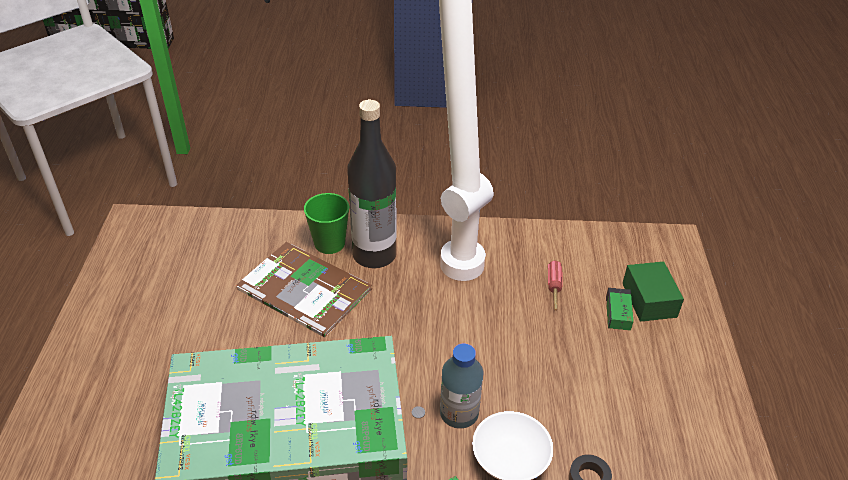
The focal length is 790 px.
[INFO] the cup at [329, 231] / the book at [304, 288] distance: 0.10 m
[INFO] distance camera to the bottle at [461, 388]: 1.05 m
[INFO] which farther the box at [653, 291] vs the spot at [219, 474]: The box at [653, 291]
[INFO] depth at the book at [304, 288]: 1.29 m
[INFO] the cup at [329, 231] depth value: 1.32 m
